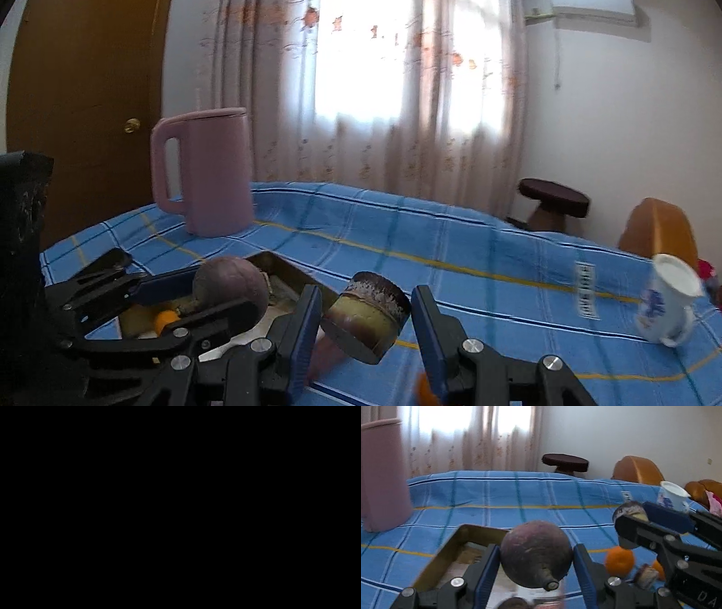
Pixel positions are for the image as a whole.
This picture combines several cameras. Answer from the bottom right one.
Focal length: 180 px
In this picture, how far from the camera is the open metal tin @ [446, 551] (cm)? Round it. approximately 20 cm
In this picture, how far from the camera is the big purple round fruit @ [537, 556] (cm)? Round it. approximately 10 cm
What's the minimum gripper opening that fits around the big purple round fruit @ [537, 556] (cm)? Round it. approximately 5 cm
